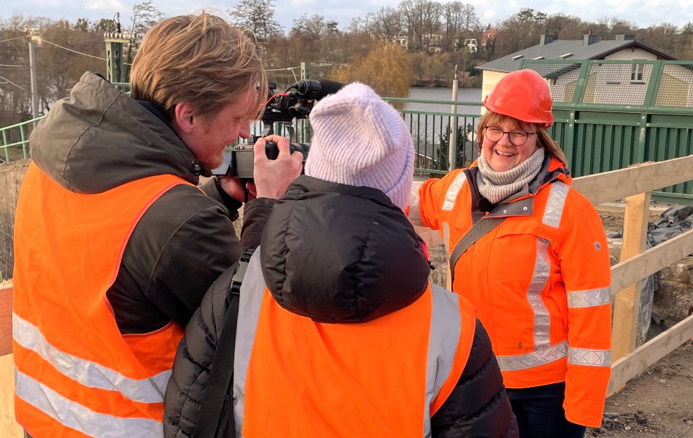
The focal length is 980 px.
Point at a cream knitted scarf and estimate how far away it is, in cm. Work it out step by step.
Location: (508, 177)
Endpoints: (478, 187), (543, 162)
Size in the image = sqrt((543 - 478)^2 + (187 - 162)^2) = 70 px
Physical size ≈ 26.1 cm
Distance = focal length * physical size / size in the image = 980 * 26.1 / 70 = 365.4 cm
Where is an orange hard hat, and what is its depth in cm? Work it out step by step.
Location: (522, 98)
Endpoints: (493, 88), (551, 106)
Size in the image = sqrt((551 - 493)^2 + (106 - 88)^2) = 61 px
Physical size ≈ 23.0 cm
Distance = focal length * physical size / size in the image = 980 * 23.0 / 61 = 369.5 cm
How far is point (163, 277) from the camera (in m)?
2.557
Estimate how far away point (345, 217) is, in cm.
232.3
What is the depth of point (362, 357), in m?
2.379
